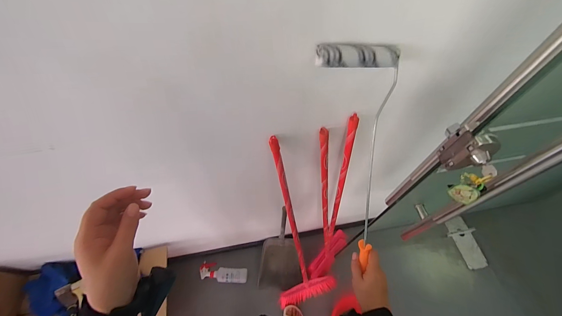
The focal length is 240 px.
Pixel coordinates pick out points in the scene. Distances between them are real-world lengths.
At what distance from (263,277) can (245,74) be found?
1.26m

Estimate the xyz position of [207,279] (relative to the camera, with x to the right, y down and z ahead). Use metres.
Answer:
(-0.430, 0.709, 1.398)

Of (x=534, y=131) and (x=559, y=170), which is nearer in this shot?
(x=534, y=131)

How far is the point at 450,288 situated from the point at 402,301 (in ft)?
1.06

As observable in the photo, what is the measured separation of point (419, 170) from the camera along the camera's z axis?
0.69 metres

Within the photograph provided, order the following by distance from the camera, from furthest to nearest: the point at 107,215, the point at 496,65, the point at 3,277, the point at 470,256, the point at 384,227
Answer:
the point at 470,256, the point at 3,277, the point at 384,227, the point at 496,65, the point at 107,215

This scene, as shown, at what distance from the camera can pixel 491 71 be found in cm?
52.4

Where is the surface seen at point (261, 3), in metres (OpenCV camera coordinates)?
(-0.040, -0.315, 0.488)

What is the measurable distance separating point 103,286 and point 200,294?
4.194 ft

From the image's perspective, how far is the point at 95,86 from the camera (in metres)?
0.66

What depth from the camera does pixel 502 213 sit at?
145.4 centimetres

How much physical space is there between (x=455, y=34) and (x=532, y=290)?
1.65m

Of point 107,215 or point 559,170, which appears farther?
point 559,170

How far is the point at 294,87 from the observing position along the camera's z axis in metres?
0.58

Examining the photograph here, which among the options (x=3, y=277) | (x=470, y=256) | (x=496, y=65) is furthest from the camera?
(x=470, y=256)

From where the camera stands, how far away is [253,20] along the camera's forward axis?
0.50m

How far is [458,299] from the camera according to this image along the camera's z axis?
4.888 feet

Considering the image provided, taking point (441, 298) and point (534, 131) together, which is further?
point (441, 298)

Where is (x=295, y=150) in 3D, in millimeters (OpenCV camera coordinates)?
(41, -22, 675)

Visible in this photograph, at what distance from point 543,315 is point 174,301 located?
6.292 feet

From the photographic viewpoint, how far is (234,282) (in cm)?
138.5

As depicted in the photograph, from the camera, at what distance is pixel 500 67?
1.668 ft

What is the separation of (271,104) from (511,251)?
1768mm
